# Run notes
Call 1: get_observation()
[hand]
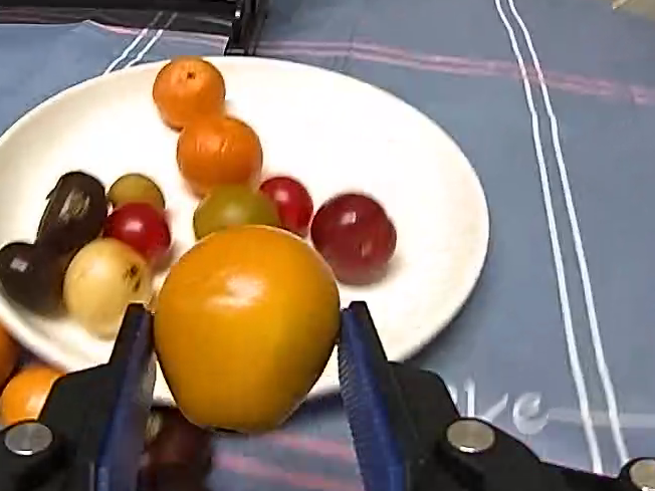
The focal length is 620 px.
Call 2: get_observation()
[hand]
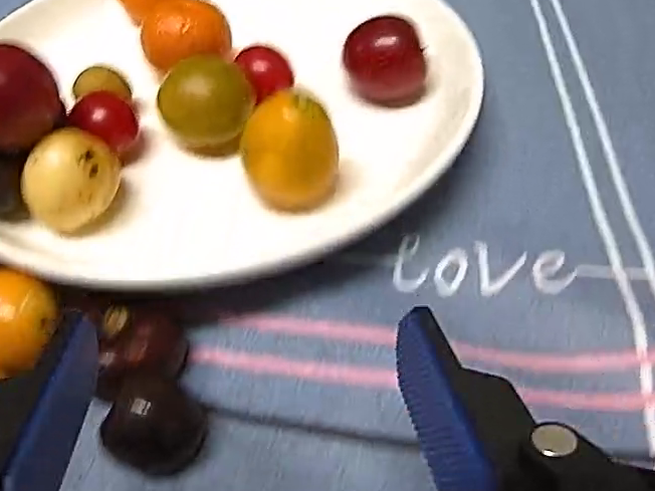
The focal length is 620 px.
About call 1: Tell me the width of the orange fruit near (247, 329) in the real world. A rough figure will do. 36 millimetres
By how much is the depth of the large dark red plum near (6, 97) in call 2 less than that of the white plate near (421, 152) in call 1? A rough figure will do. 127 millimetres
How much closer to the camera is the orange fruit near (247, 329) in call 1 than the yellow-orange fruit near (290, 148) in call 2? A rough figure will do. 107 millimetres
